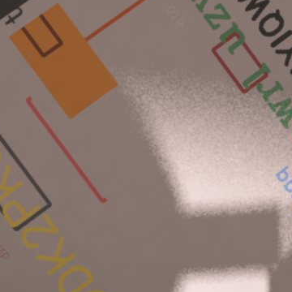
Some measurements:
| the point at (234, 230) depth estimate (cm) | 16.4 |
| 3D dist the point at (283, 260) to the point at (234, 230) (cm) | 2.0 |
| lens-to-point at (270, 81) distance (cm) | 16.7 |
